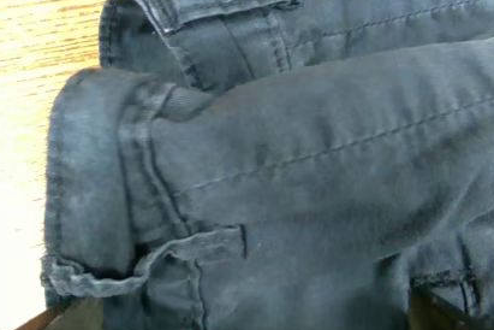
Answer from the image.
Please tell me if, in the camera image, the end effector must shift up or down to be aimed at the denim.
up
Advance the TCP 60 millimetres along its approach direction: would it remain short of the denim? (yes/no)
no
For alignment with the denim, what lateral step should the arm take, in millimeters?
28 millimetres to the right
